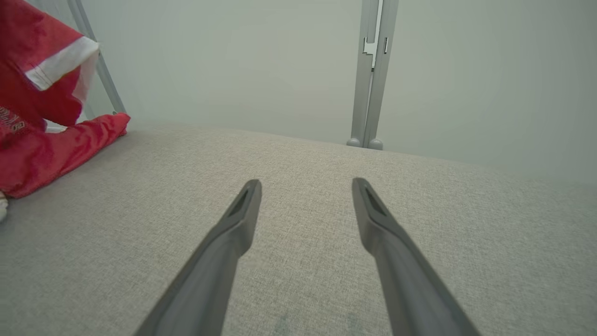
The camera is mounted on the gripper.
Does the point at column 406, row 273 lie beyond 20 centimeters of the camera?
nope
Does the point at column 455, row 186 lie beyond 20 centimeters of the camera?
yep
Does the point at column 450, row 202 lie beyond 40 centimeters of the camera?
nope
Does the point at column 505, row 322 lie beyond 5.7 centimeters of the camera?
yep
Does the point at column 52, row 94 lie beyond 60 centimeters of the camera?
nope
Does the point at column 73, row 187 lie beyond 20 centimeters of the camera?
yep
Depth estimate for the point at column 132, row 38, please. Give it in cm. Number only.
73.5
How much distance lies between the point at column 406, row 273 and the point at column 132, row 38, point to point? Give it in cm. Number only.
99.4
